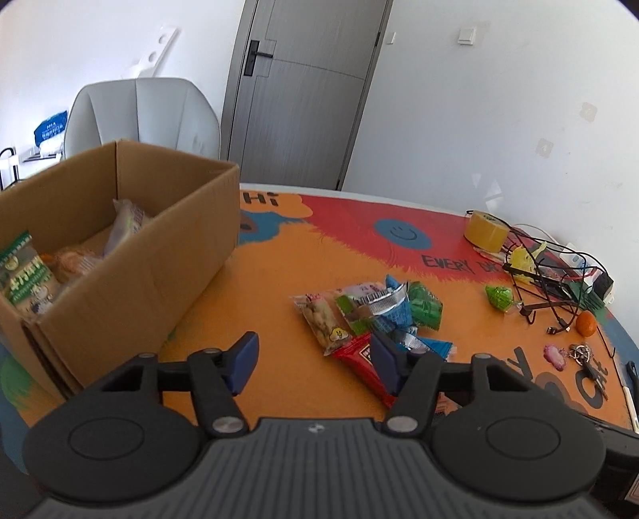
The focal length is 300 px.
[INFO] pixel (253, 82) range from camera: 1448 mm
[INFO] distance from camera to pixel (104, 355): 109 mm
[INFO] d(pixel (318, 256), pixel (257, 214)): 111 mm
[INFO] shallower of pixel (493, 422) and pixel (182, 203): Pixel (493, 422)
